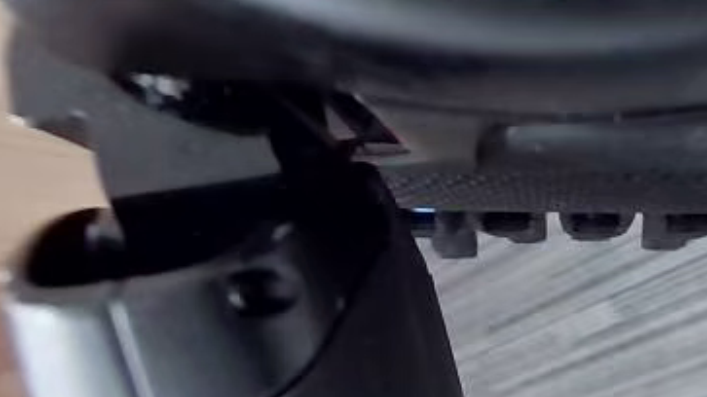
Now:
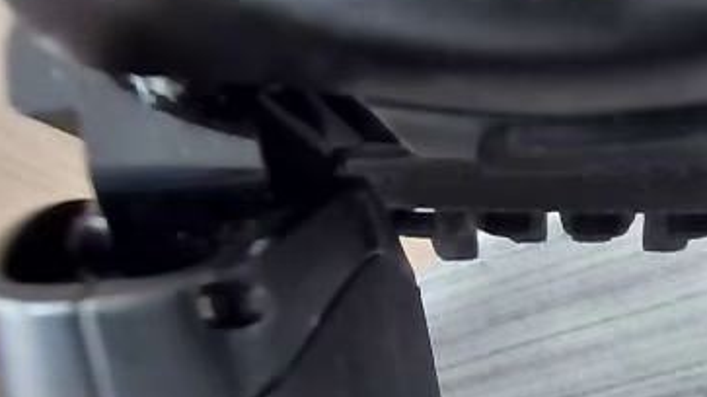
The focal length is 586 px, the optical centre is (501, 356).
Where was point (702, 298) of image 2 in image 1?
out of view
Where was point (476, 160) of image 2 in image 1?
on the gripper
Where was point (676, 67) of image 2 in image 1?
on the gripper
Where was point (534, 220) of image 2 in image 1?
on the gripper
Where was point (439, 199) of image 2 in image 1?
on the gripper
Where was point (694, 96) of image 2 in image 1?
on the gripper
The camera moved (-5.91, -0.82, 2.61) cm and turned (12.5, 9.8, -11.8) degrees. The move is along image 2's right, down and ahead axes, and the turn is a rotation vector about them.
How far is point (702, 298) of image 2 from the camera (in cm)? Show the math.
Same point in image 1: out of view, so can't triangulate
Depth: about 62.2 cm
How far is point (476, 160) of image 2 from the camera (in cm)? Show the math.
Same point in image 1: it moves with the camera, so can't triangulate
Depth: about 6.5 cm
